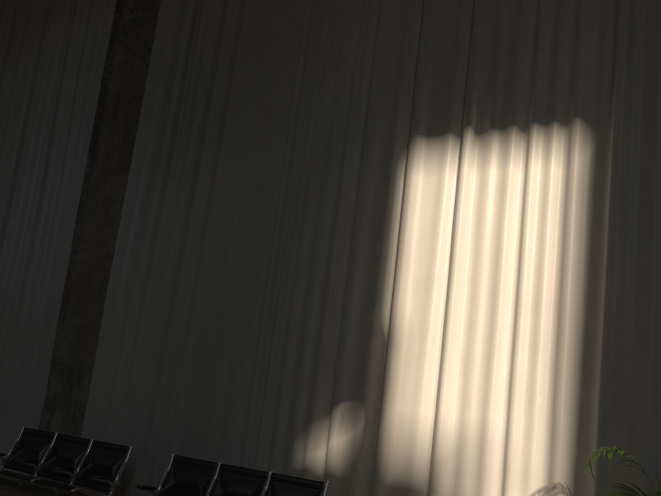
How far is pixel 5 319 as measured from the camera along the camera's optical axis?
8839mm

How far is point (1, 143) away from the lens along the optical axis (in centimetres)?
1008

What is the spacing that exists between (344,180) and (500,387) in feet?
9.30

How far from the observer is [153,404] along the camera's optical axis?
7.10 meters

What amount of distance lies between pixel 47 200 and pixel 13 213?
0.79 m

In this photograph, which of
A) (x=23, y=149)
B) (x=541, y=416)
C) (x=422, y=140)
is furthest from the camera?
(x=23, y=149)

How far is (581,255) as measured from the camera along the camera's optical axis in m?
5.43

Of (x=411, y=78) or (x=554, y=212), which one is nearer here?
(x=554, y=212)

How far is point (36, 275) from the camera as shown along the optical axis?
8764 millimetres

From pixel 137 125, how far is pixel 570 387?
6914 millimetres

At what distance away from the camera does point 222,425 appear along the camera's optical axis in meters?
6.60

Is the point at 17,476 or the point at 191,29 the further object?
the point at 191,29

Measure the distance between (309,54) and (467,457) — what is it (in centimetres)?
511

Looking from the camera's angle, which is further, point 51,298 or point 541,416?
point 51,298

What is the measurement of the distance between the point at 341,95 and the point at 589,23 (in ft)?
8.61

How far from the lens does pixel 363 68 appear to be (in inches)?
282

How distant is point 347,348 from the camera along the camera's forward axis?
6.12 m

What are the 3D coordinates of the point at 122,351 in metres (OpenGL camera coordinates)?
(-2.72, -1.35, -7.65)

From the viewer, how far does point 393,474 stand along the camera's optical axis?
18.1 feet

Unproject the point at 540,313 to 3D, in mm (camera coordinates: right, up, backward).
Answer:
(1915, -600, -5388)

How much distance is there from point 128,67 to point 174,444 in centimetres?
575

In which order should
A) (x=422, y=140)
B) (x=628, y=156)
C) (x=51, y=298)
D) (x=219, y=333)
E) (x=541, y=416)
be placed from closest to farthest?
(x=541, y=416) < (x=628, y=156) < (x=422, y=140) < (x=219, y=333) < (x=51, y=298)

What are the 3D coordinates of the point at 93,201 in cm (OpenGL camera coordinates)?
(-349, 67, -890)
